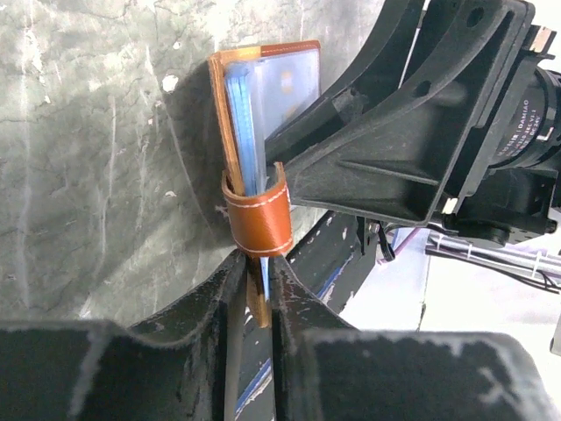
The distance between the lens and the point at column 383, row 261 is 48 centimeters.
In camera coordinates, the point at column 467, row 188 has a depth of 19 centimeters.
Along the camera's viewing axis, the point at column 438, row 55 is 16 centimeters out.
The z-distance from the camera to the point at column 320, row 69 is 24 centimeters.
